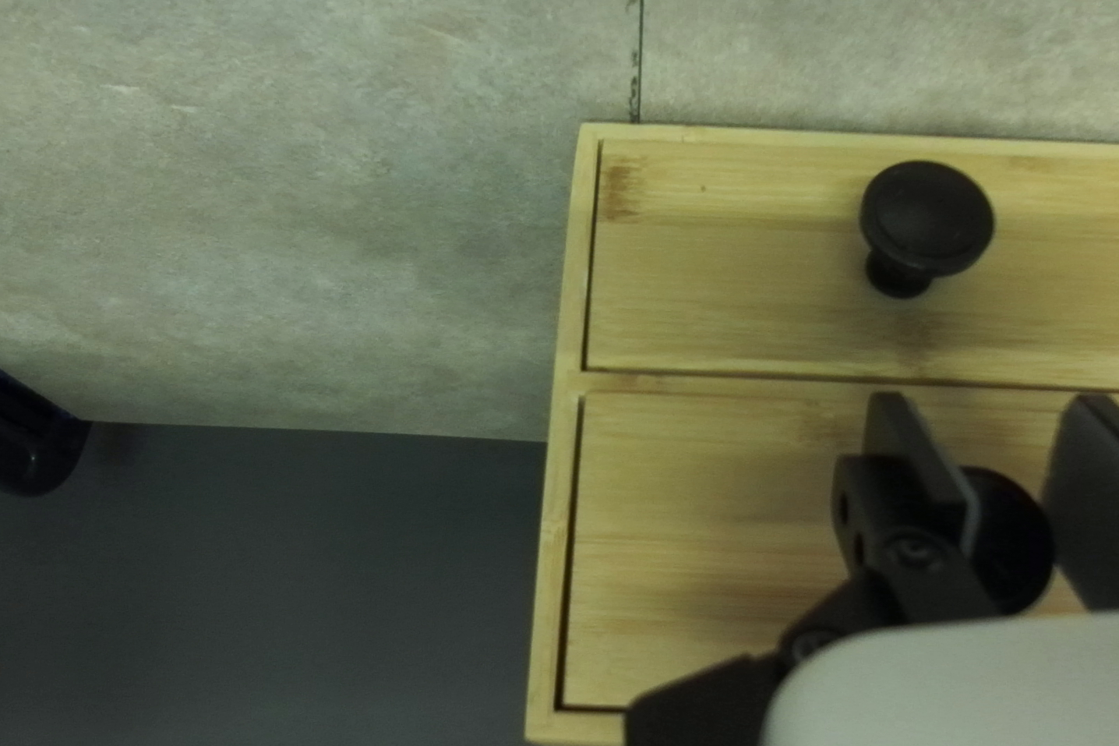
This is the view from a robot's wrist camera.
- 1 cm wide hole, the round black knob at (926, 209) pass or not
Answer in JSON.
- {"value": false}
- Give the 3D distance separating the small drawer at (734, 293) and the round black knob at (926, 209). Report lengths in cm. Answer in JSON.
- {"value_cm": 4.8}
